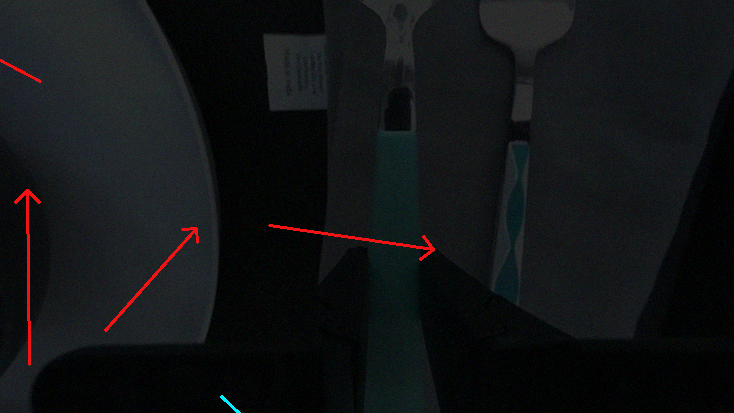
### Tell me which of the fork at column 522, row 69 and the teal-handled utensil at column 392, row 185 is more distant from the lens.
fork

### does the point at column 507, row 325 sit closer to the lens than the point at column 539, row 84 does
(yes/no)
yes

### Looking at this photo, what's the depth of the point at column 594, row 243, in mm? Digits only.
138

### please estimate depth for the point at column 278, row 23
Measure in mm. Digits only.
129

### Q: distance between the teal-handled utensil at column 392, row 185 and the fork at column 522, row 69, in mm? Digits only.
67

